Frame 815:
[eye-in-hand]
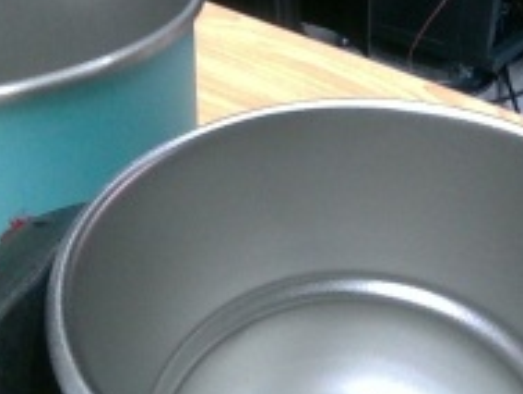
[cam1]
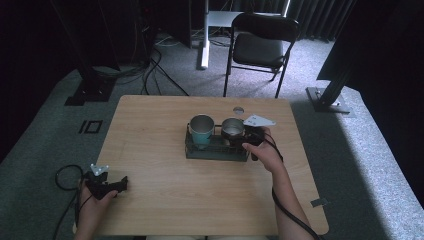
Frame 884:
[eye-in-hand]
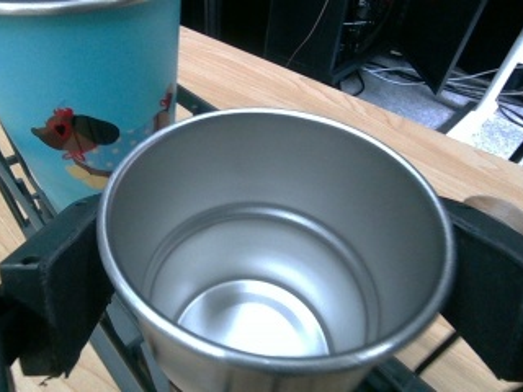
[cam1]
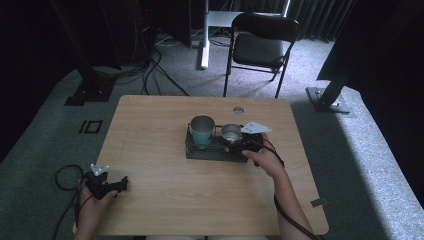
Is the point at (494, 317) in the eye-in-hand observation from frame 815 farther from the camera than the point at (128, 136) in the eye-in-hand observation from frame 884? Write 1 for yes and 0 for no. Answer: 0
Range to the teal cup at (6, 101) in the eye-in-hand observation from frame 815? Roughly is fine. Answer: Roughly 109 mm.
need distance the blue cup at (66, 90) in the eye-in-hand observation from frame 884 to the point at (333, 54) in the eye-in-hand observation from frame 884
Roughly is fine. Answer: Roughly 1581 mm.
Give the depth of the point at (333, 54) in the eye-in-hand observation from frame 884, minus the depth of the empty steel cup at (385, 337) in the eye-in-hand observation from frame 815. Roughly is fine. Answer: 1418 mm.
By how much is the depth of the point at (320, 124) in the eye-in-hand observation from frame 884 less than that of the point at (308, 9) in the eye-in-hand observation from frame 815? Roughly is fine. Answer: 1671 mm.
